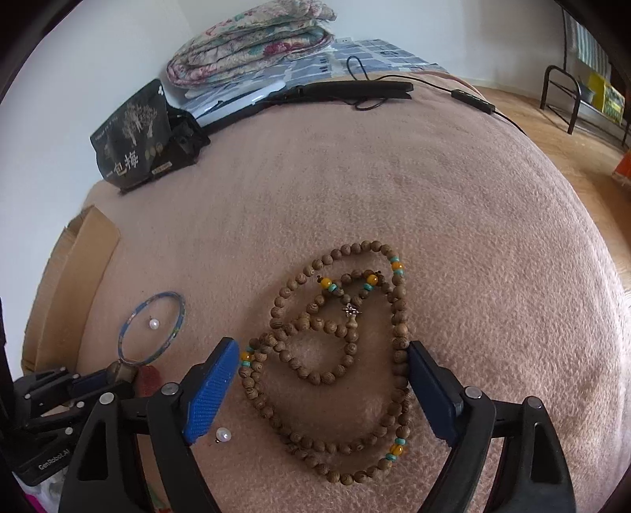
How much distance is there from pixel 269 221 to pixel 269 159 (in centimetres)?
9.8

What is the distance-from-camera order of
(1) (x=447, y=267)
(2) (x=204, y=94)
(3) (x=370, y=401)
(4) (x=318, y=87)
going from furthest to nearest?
(2) (x=204, y=94) → (4) (x=318, y=87) → (1) (x=447, y=267) → (3) (x=370, y=401)

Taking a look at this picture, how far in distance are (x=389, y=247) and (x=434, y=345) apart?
62mm

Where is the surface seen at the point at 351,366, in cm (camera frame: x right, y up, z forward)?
(1.8, -4.7, 11.8)

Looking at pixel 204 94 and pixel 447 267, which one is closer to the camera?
pixel 447 267

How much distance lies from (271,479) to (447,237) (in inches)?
7.01

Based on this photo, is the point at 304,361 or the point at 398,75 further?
the point at 398,75

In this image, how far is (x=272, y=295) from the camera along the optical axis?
0.151 meters

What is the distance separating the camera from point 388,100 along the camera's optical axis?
26.5 cm

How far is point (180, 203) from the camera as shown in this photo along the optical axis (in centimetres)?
24.6

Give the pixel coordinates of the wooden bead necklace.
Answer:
[343, 347]

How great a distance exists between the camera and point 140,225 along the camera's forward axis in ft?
0.830

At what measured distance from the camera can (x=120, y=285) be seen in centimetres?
20.4

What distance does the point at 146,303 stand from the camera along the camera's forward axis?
0.580 feet

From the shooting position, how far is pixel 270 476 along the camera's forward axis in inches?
3.77

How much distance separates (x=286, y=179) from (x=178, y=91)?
1152 mm

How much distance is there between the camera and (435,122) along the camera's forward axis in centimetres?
21.3

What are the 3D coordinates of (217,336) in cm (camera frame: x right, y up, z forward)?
(-6.4, -4.0, 14.5)
